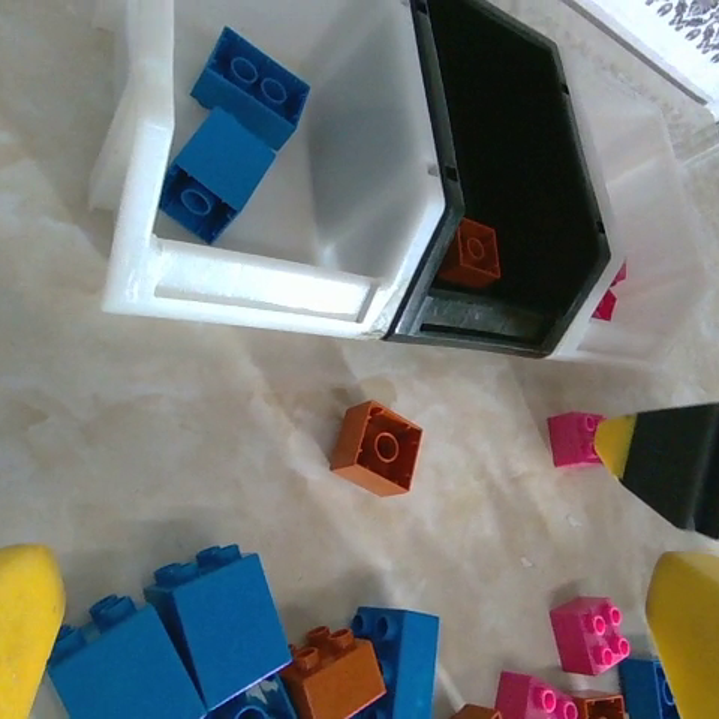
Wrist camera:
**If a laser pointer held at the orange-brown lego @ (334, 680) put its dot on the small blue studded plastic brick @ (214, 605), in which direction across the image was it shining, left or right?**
Left

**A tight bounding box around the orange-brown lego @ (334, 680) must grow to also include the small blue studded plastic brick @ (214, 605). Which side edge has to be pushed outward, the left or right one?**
Left

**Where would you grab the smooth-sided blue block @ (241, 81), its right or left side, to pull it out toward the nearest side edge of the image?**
Left

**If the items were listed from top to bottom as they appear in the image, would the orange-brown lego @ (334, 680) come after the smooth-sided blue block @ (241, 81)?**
Yes

